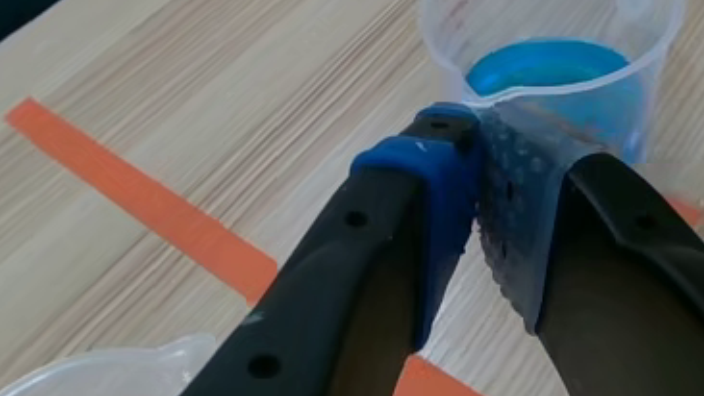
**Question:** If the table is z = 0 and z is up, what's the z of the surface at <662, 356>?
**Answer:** roughly 0.182 metres

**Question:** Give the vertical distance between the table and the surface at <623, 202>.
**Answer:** roughly 0.182 metres

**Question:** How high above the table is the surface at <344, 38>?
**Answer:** roughly 0.000 metres

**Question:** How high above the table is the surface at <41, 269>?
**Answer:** roughly 0.000 metres

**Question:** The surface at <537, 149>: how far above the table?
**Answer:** roughly 0.179 metres

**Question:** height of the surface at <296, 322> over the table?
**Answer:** roughly 0.196 metres

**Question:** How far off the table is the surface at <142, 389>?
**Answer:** roughly 0.077 metres

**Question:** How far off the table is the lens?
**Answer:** roughly 0.260 metres

